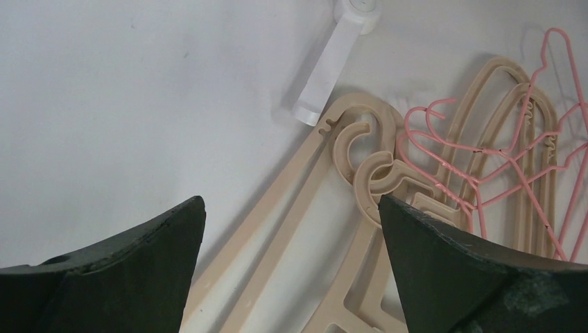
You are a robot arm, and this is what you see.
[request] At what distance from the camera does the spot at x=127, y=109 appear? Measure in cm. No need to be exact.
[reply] about 31 cm
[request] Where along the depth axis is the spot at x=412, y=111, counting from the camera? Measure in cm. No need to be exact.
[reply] about 35 cm
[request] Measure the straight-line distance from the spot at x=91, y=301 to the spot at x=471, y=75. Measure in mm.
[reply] about 449 mm
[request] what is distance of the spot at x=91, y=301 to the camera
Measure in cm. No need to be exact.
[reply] about 7 cm
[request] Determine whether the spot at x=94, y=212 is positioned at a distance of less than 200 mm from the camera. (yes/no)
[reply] no
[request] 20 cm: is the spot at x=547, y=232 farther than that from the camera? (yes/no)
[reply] yes
